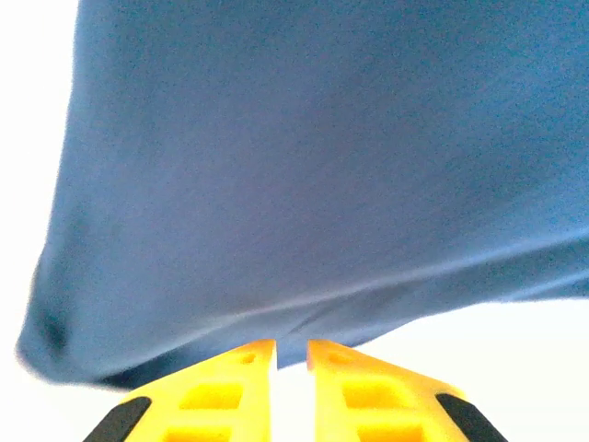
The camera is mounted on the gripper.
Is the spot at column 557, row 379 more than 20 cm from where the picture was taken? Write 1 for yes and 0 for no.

1

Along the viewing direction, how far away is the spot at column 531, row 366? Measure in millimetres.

311 mm

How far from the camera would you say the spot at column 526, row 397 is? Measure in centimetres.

29 cm

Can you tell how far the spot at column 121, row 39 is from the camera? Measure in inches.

3 in

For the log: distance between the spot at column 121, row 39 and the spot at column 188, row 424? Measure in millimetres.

74 mm

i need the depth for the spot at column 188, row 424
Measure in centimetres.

6 cm

